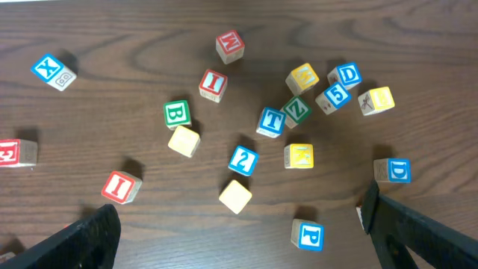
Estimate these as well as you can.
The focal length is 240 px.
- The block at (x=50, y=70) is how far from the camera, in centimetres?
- Close to 30.5 centimetres.
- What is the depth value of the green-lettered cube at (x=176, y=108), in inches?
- The camera is 12.2 inches from the green-lettered cube at (x=176, y=108).
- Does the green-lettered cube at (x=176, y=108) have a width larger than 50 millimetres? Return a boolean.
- false
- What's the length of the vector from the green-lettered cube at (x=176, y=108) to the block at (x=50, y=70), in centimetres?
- Around 16.7 centimetres.
